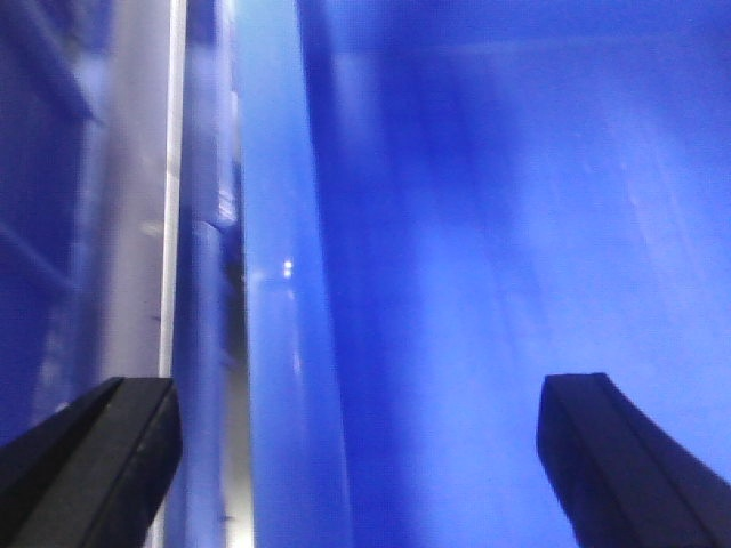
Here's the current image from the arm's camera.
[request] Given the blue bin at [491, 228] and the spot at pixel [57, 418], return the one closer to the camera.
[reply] spot at pixel [57, 418]
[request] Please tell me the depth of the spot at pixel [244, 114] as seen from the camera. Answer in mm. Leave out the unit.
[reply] 171
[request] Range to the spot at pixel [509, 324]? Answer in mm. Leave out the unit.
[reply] 272
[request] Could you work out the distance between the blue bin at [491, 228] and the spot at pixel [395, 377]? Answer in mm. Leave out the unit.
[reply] 91
